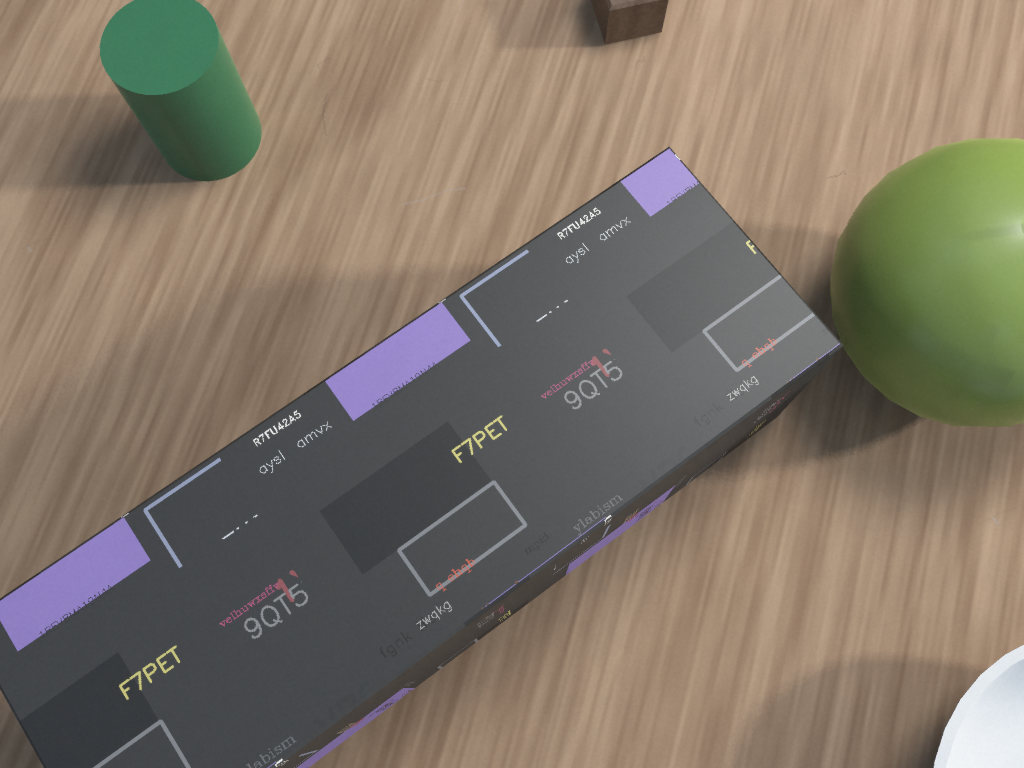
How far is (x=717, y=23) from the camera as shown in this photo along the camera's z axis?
359 mm

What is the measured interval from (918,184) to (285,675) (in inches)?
7.95

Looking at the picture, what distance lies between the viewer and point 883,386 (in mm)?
287

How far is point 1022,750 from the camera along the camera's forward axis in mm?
285

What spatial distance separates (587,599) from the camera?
30.2cm

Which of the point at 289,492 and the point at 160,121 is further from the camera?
the point at 160,121

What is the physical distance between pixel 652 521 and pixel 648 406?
73mm

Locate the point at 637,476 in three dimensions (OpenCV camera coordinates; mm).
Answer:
(30, 22, 241)

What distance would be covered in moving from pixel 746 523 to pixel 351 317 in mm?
139

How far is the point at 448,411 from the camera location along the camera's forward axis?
246mm

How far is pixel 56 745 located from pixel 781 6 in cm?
31.9

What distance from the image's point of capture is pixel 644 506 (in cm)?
27.4

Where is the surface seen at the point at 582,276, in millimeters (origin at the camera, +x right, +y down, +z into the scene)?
(18, -27, 256)

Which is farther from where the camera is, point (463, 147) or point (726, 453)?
point (463, 147)

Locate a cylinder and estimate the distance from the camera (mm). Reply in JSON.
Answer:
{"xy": [182, 86], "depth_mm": 294}

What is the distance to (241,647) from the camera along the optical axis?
0.755 feet

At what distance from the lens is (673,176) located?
0.26 metres

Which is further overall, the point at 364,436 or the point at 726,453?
the point at 726,453
